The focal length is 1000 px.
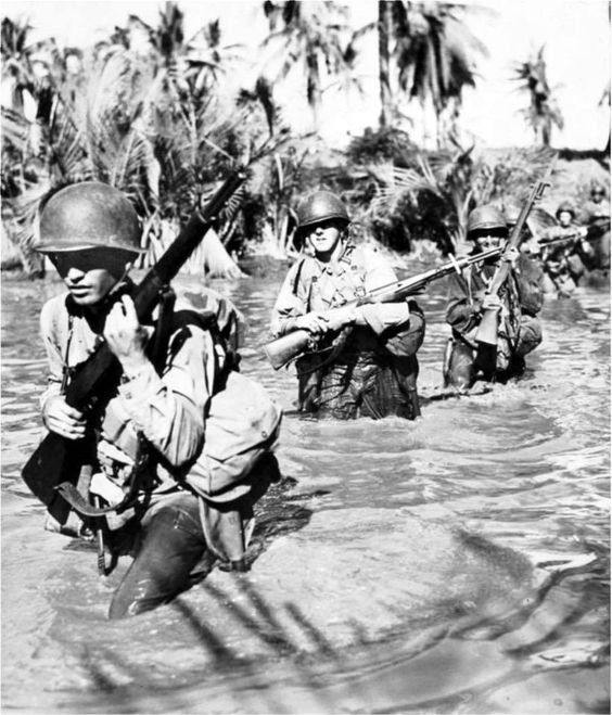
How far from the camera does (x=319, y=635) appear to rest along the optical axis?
3906 millimetres

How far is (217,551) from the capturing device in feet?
13.8

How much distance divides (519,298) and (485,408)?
4.63ft

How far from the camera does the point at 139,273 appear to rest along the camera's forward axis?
2378 centimetres

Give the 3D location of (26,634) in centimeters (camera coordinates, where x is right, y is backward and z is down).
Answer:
(-113, -403, 112)

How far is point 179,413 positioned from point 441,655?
133 centimetres

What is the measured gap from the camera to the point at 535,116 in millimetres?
55562

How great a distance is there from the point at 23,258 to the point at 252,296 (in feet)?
23.9

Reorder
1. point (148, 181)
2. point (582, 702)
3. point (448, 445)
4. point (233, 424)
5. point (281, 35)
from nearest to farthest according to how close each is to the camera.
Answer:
point (582, 702), point (233, 424), point (448, 445), point (148, 181), point (281, 35)

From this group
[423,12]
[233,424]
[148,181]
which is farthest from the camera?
[423,12]

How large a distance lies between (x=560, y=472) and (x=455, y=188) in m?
21.7

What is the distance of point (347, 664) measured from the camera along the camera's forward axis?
366 centimetres

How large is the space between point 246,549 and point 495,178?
24124 mm

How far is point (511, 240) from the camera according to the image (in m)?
9.20

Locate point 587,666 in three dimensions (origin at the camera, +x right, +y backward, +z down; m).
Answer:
(1.02, -3.63, 1.12)

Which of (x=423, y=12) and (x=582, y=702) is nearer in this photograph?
(x=582, y=702)

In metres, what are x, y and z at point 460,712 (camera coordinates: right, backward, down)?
(0.51, -3.31, 1.18)

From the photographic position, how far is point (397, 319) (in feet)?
24.1

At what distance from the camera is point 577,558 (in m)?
4.75

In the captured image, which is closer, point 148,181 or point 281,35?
point 148,181

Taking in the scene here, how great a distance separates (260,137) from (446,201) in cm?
563

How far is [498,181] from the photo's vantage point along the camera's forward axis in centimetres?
2719

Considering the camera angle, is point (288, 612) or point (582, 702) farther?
point (288, 612)
